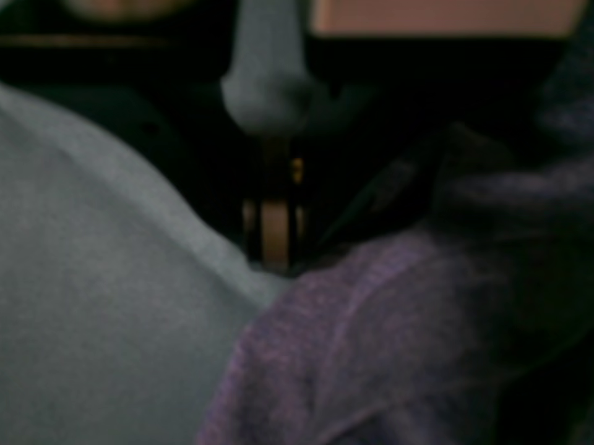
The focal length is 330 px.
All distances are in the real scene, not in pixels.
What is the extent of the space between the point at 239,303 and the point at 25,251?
6.4 centimetres

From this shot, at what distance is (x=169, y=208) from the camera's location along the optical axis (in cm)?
10.2

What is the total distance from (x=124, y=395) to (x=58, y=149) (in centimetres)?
7.6

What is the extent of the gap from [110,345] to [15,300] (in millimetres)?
29

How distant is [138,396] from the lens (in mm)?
96

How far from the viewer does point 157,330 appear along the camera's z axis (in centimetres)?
9.9

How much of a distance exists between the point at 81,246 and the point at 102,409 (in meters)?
0.05

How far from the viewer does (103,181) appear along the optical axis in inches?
3.81

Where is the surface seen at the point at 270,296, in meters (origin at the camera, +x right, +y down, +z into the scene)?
(-0.009, 0.025, 0.111)

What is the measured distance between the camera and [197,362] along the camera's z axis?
10.2 centimetres

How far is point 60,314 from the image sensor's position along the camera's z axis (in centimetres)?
9.1

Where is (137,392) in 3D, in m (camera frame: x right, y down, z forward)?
(-0.048, 0.051, 0.096)

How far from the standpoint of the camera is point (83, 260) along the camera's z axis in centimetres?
9.4

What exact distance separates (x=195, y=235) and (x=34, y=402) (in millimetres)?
64

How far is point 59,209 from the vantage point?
0.09 meters

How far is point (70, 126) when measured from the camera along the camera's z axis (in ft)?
0.31

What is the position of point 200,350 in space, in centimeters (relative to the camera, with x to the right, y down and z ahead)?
(-3.1, 4.1, 10.3)
